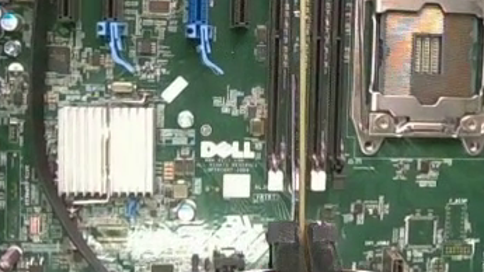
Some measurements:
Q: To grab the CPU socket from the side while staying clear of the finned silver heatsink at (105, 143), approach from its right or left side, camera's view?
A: right
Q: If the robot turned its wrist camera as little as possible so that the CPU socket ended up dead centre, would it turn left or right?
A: right
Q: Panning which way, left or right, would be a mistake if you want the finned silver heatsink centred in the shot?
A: right
